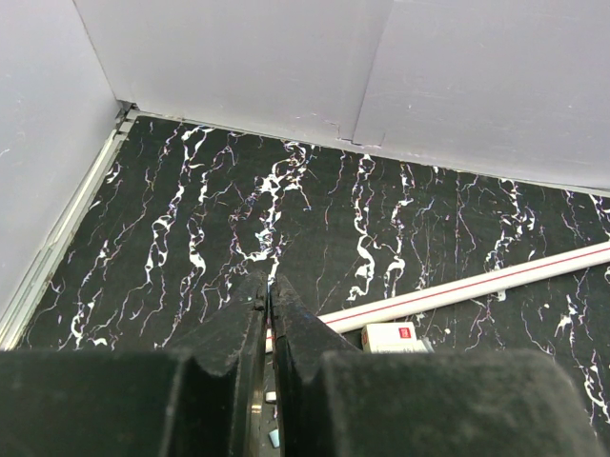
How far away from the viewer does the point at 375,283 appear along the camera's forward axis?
53.3 cm

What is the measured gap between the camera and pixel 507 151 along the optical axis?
615 millimetres

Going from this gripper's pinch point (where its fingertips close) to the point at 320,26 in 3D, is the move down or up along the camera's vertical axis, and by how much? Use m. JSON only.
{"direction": "up", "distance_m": 0.262}

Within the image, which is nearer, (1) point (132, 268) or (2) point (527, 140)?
(1) point (132, 268)

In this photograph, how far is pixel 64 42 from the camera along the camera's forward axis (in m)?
0.519

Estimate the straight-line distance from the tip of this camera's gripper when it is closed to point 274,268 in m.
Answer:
0.385

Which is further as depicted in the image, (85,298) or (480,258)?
(480,258)

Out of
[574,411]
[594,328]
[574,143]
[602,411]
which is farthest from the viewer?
[574,143]

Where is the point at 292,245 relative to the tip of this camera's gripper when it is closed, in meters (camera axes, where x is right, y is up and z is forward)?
(-0.004, -0.003, 0.403)

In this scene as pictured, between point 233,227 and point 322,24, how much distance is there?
276mm

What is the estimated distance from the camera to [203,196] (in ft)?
1.903

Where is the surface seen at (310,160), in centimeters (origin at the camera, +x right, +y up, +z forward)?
(0.6, 10.3, 62.7)

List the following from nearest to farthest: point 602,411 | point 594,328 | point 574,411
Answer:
point 574,411, point 602,411, point 594,328

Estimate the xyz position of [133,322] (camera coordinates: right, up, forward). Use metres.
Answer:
(-0.207, -0.113, 0.481)

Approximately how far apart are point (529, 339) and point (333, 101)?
0.397 metres

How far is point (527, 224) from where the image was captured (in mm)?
597

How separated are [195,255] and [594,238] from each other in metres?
0.545

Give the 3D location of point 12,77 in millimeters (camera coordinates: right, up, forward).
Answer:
(-337, 175, 448)

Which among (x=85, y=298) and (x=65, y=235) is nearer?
(x=85, y=298)

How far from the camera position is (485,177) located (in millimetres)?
635

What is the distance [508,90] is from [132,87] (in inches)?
21.26

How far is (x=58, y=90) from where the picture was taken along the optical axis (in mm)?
530

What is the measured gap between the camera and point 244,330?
9.1cm

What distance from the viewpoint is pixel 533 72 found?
19.96 inches

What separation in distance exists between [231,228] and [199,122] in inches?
8.43

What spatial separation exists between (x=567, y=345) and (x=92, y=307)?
1.892 ft

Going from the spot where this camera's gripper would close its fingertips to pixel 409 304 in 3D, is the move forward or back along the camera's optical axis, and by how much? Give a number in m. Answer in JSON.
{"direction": "forward", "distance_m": 0.344}
